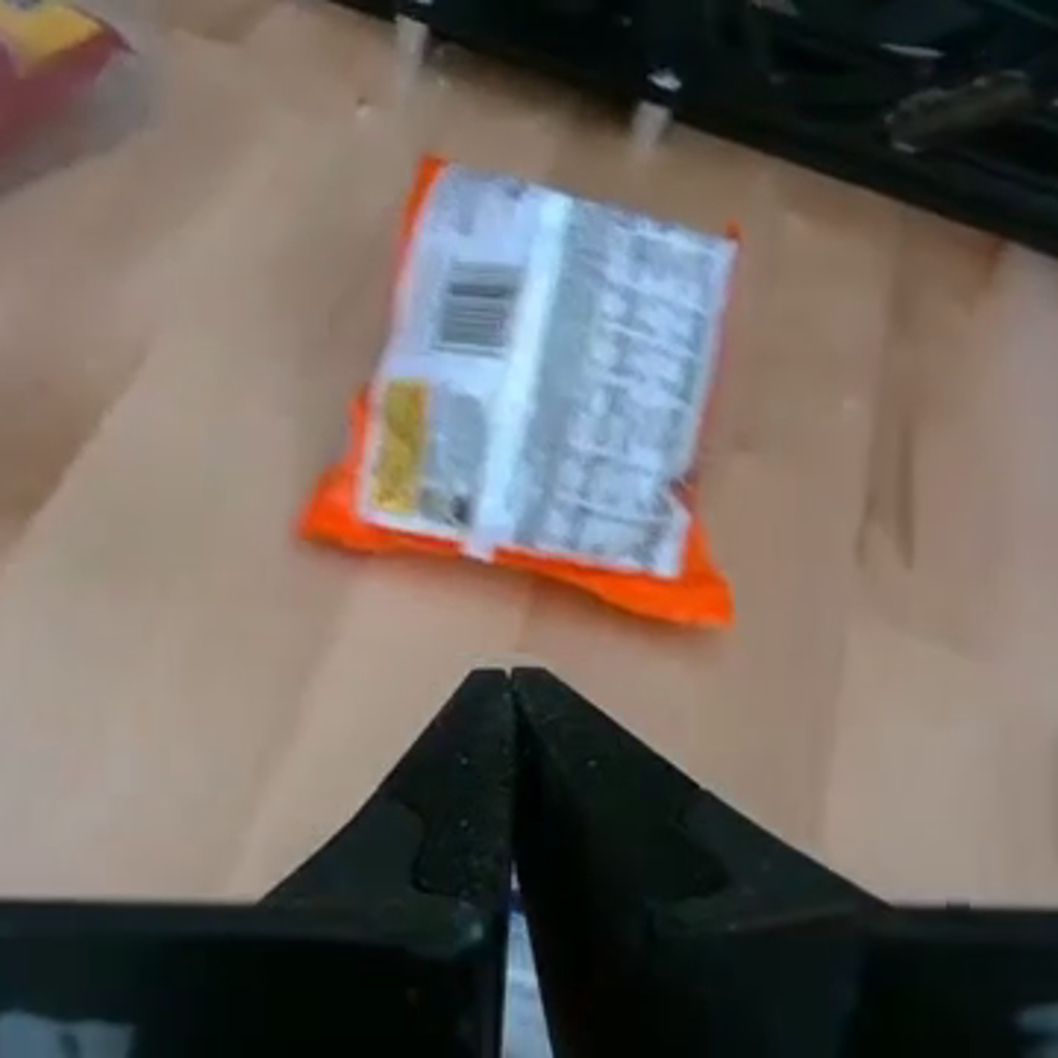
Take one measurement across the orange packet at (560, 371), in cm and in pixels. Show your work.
Real span ~ 11.1 cm
Endpoints: (516, 565), (599, 204)
Span in the image = sqrt((599 - 516)**2 + (565 - 204)**2) = 370 px
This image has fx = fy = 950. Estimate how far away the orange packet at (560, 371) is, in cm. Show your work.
Depth = focal length * real span / span in the image = 950 * 11.1 / 370 = 28.5 cm
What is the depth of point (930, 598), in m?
0.30
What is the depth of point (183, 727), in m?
0.25
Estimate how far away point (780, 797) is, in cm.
26.4
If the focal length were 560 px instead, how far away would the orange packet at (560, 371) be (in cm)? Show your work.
Depth = focal length * real span / span in the image = 560 * 11.1 / 370 = 16.8 cm
